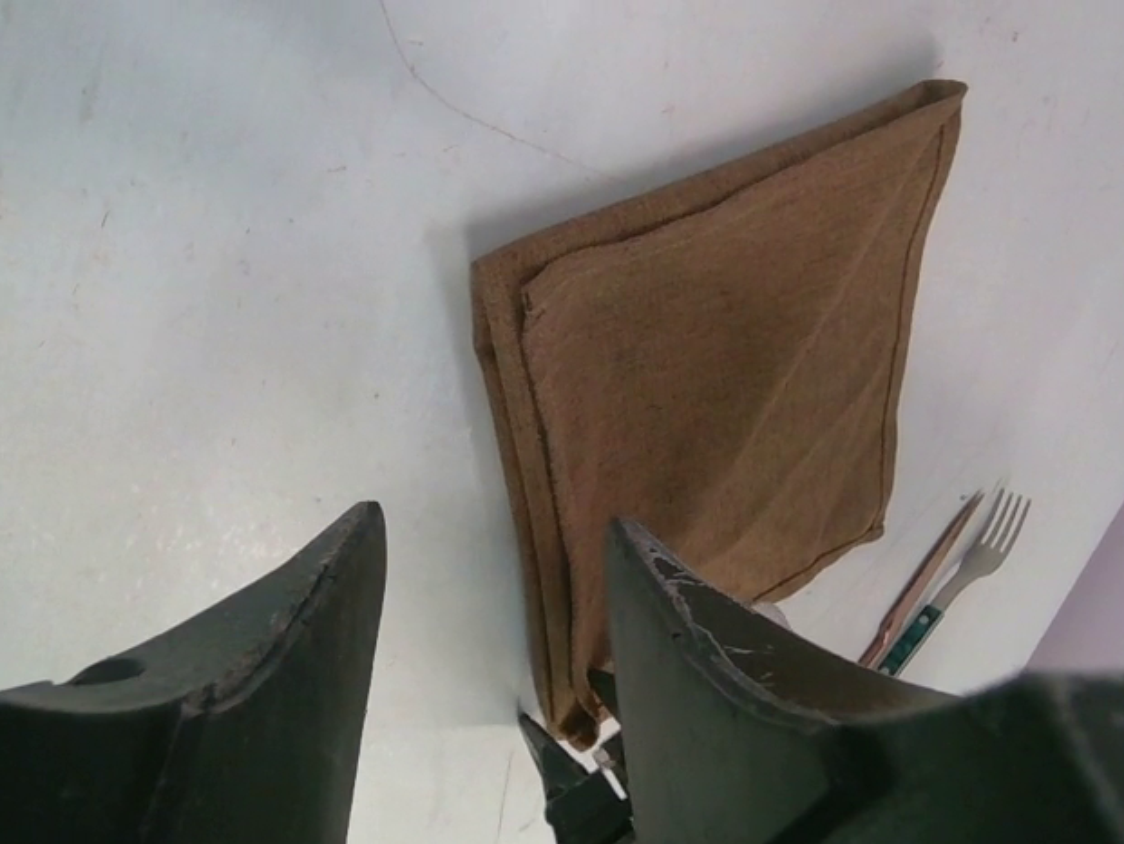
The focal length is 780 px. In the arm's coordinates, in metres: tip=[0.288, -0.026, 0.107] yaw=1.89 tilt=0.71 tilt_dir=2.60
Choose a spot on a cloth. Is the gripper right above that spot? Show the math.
Cloth: pixel (695, 316)
Going straight down, the gripper lands at: (306, 377)
Gap right in the image ≈ 0.149 m
Gap up in the image ≈ -0.005 m, after correcting for the viewing angle (in raw pixels, the point is above the landing spot)
Image right, in the arm's axes = (cos(yaw), sin(yaw)) = (cos(1.89), sin(1.89)) = (-0.314, 0.949)
Image up, in the arm's axes = (-sin(yaw), cos(yaw)) = (-0.949, -0.314)
Move = gap right × image right + gap up × image up = 0.149 × (-0.314, 0.949) + (-0.005) × (-0.949, -0.314) = (-0.042, 0.143) m
Target = tip + move = (0.288, -0.026) + (-0.042, 0.143) = (0.246, 0.117) m
Distance to move = √((-0.042)² + 0.143²) = 0.149 m
Lined up (within 0.02 m)? 0.149 ≥ 0.02, so no
